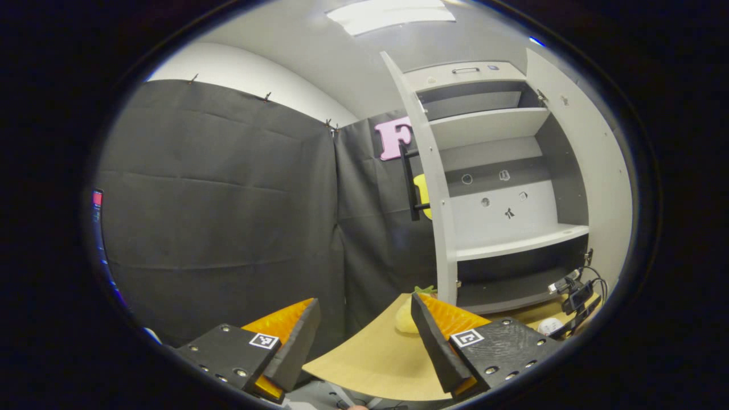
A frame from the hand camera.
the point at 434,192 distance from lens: 25.2 centimeters.
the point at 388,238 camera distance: 124.1 centimeters.
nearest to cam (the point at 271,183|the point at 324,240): The point at 271,183.
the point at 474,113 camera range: 47.1 centimeters.
